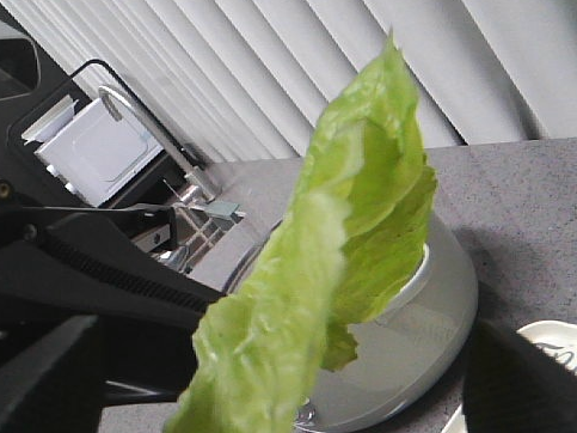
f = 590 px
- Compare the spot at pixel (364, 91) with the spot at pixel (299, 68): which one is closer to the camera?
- the spot at pixel (364, 91)
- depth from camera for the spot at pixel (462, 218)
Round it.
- 0.71 meters
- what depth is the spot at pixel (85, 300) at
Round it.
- 0.17 meters
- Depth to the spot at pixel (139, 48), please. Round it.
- 1.46 meters
